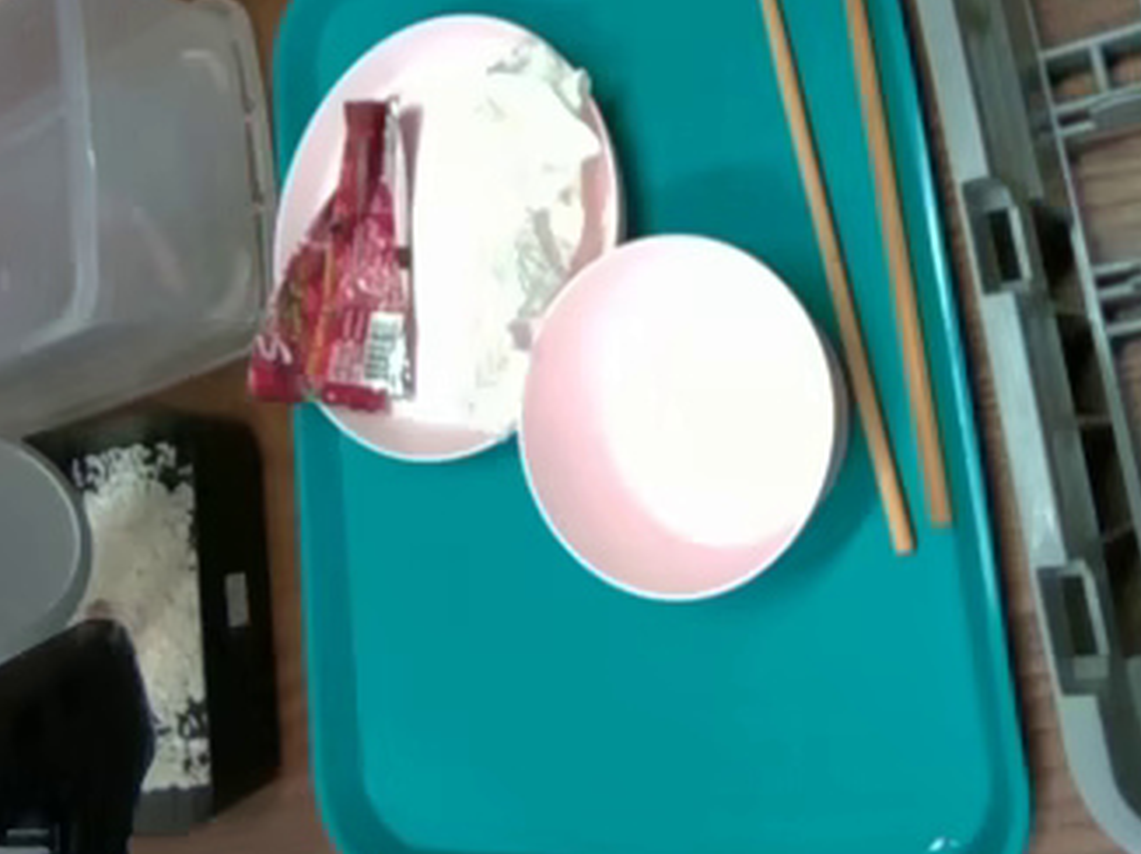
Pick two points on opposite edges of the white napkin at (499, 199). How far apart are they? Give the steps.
True size ≈ 14.5 cm
Edge pixels: (497, 428), (501, 57)
Size in pixels = √((501 - 497)² + (428 - 57)²) = 371 px
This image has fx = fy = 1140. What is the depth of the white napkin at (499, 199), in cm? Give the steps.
Depth = focal length · true size / size in pixels = 1140 · 14.5 / 371 = 44.6 cm
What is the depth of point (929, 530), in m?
0.38
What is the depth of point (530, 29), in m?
0.48
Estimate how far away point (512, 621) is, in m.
0.45
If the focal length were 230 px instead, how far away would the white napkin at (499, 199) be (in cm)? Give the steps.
Depth = focal length · true size / size in pixels = 230 · 14.5 / 371 = 9.0 cm
